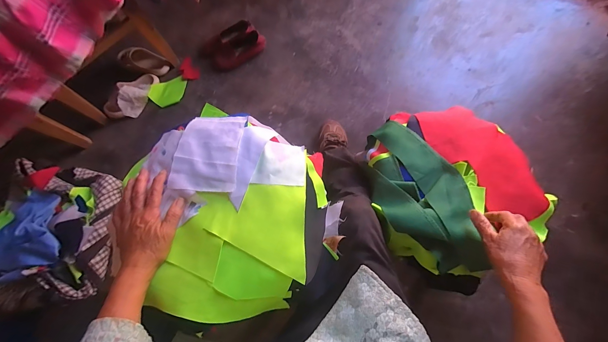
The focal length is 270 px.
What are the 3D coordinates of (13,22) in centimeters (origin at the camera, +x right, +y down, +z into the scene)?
(-60.5, -31.0, 55.4)

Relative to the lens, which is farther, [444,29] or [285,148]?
[444,29]

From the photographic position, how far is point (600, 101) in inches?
38.39

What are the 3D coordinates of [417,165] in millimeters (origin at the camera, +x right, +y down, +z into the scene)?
(230, -11, 539)

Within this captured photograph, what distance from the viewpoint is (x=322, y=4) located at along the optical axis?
111.1 centimetres

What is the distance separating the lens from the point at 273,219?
0.412m

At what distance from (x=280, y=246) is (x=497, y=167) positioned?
1.442 ft

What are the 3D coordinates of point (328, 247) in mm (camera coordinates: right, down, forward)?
(43, 134, 466)

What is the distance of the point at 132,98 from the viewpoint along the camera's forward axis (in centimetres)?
98.1

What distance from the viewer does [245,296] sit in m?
0.390

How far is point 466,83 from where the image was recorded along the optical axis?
0.973 metres

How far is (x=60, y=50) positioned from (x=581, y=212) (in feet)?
5.023

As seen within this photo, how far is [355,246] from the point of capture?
44.3 centimetres

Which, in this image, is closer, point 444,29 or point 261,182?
point 261,182

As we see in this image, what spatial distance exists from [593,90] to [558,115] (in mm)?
213

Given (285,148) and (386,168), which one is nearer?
(285,148)

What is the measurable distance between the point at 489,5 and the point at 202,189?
4.268 feet

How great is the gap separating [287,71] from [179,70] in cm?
43.1

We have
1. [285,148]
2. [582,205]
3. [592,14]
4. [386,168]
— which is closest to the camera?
[285,148]

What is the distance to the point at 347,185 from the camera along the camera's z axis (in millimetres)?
589

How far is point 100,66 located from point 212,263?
3.934ft

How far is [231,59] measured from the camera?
1014 mm

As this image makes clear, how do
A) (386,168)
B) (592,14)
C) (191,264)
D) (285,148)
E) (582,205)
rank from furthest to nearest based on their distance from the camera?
1. (592,14)
2. (582,205)
3. (386,168)
4. (285,148)
5. (191,264)
